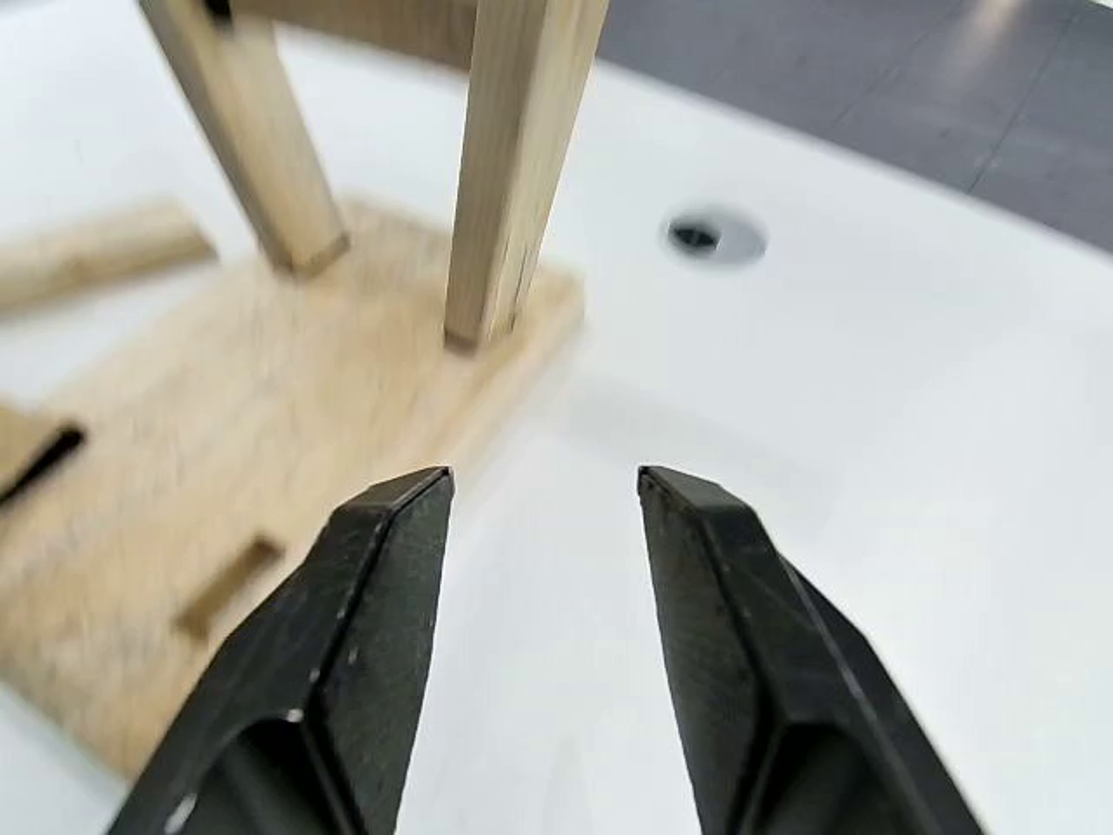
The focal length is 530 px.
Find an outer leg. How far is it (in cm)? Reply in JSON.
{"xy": [226, 65], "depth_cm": 16.5}
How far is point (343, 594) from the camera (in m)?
0.06
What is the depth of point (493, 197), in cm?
15.2
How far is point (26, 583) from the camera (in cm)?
14.9
